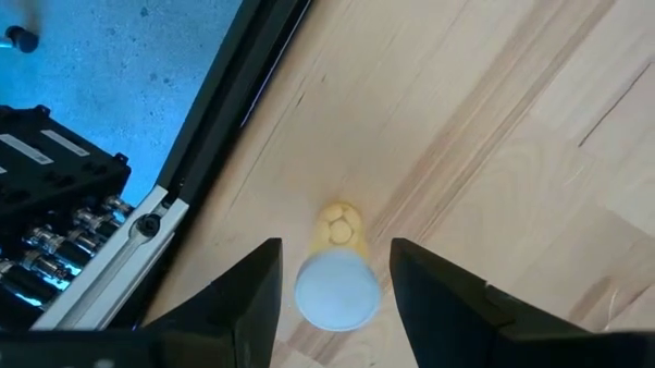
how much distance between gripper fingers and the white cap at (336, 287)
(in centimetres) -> 1.0 cm
